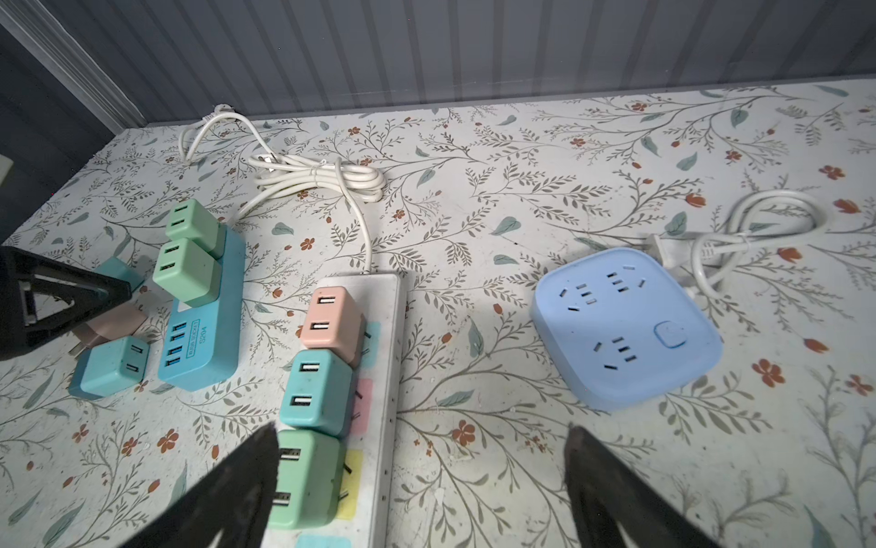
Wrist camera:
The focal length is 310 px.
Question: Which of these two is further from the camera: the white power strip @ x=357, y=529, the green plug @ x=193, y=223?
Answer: The green plug is the more distant one.

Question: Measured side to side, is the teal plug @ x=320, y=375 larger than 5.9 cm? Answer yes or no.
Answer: No

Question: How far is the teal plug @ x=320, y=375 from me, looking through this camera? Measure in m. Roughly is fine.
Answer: It's about 0.18 m away.

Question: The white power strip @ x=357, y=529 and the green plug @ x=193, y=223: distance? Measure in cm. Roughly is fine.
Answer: It comes to 27 cm.

